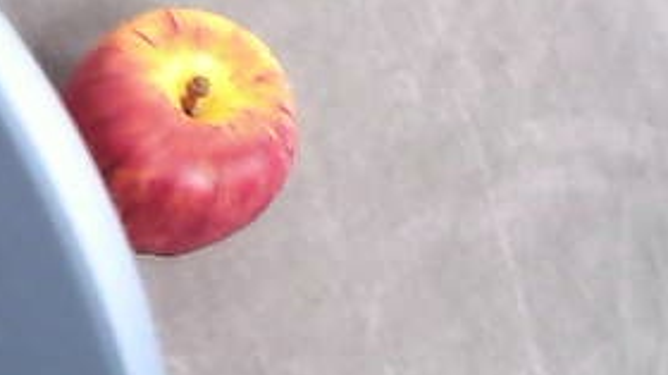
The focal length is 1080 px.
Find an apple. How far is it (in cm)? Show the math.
Pixel: (180, 127)
Edge pixels: (141, 13), (240, 227)
Apparent size = sqrt((240 - 141)^2 + (227 - 13)^2) = 236 px
Actual size ≈ 7.4 cm
Distance = focal length * actual size / apparent size = 1080 * 7.4 / 236 = 33.9 cm
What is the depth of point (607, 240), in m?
0.490
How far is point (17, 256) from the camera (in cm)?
17.7
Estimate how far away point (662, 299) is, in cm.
49.5
